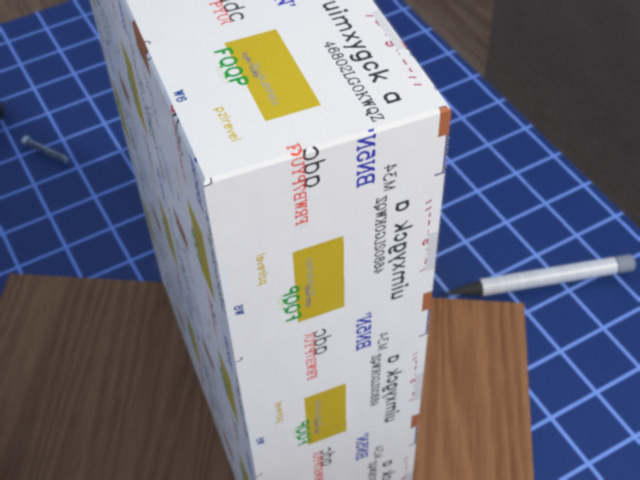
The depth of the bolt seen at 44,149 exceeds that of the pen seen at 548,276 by 7 centimetres.
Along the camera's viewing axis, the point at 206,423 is 43 centimetres out.
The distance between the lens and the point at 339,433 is 30 centimetres.
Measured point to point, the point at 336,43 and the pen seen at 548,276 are 27 centimetres apart.
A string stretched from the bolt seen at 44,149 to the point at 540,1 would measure 46 centimetres.
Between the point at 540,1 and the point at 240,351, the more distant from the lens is the point at 540,1.
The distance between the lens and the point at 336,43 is 22 centimetres.
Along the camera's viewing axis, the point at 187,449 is 42 centimetres out.
